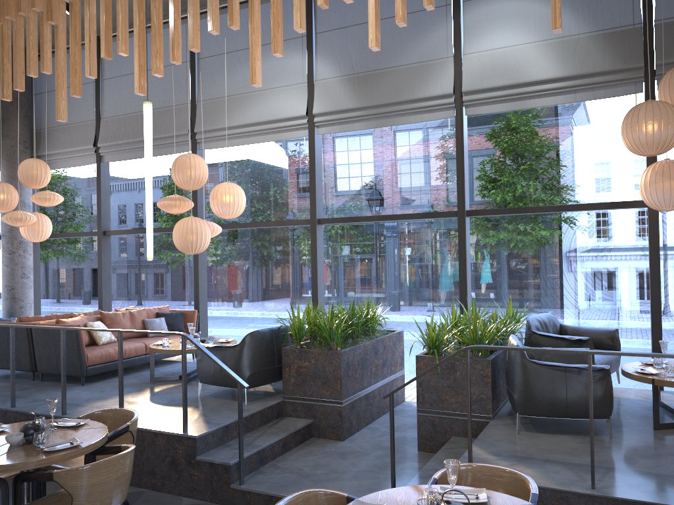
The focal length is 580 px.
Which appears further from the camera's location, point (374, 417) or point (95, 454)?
point (374, 417)

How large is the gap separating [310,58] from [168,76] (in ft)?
8.51

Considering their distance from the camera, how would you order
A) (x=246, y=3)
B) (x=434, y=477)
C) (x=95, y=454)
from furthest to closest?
(x=246, y=3), (x=95, y=454), (x=434, y=477)

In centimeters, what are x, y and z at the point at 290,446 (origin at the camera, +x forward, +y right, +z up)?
(559, -44, -186)

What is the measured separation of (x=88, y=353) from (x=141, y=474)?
245 centimetres

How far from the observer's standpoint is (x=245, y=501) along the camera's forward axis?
4.68 m

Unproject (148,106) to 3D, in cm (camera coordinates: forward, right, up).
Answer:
(373, -121, 94)

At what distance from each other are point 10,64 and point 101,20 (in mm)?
1594

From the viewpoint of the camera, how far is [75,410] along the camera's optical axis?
583cm

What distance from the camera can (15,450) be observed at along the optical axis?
392cm

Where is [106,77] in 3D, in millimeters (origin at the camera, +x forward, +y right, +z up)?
(9880, -3905, 2969)

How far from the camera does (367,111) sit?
7690mm

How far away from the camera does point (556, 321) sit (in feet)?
21.5

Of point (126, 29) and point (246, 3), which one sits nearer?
point (126, 29)

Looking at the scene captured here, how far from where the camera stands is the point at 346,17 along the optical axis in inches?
310

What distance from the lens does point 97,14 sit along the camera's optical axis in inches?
357

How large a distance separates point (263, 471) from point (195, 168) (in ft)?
12.8

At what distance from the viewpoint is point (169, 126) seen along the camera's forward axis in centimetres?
919

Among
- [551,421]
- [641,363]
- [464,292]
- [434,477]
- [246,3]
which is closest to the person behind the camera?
[434,477]

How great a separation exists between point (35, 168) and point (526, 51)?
726 cm

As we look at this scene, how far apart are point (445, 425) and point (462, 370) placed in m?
0.54

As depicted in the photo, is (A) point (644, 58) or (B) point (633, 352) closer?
(B) point (633, 352)

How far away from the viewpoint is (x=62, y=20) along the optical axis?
250 inches
